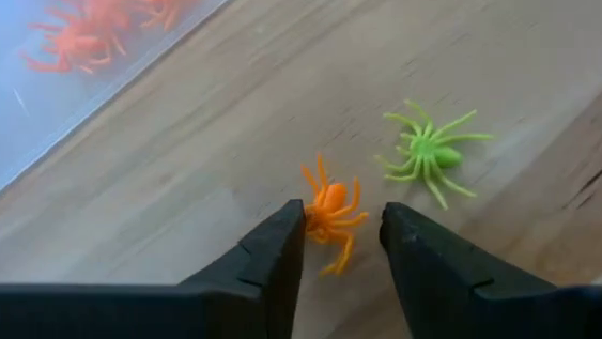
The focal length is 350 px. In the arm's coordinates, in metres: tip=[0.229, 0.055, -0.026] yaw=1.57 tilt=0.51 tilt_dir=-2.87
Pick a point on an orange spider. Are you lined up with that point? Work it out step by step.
Orange spider: at (334, 209)
Spot straight below the gripper: (352, 218)
Gap right in the image ≈ -0.005 m
Gap up in the image ≈ 0.003 m
Image right, in the arm's axes = (cos(yaw), sin(yaw)) = (cos(1.57), sin(1.57)) = (0.001, 1.000)
Image up, in the arm's axes = (-sin(yaw), cos(yaw)) = (-1.000, 0.001)
Move = gap right × image right + gap up × image up = -0.005 × (0.001, 1.000) + 0.003 × (-1.000, 0.001) = (-0.003, -0.005) m
New position = tip + move = (0.229, 0.055) + (-0.003, -0.005) = (0.226, 0.050) m
Length of the move = √((-0.003)² + (-0.005)²) = 0.006 m
Lined up (within 0.02 m)? 0.006 < 0.02, so yes
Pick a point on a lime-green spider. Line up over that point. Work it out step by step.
Lime-green spider: at (430, 155)
Spot straight below the gripper: (352, 218)
Gap right in the image ≈ 0.025 m
Gap up in the image ≈ 0.020 m
Image right, in the arm's axes = (cos(yaw), sin(yaw)) = (cos(1.57), sin(1.57)) = (0.001, 1.000)
Image up, in the arm's axes = (-sin(yaw), cos(yaw)) = (-1.000, 0.001)
Move = gap right × image right + gap up × image up = 0.025 × (0.001, 1.000) + 0.020 × (-1.000, 0.001) = (-0.020, 0.025) m
New position = tip + move = (0.229, 0.055) + (-0.020, 0.025) = (0.209, 0.080) m
Length of the move = √((-0.020)² + 0.025²) = 0.032 m
Already lined up (within 0.02 m)? 0.032 ≥ 0.02, so no
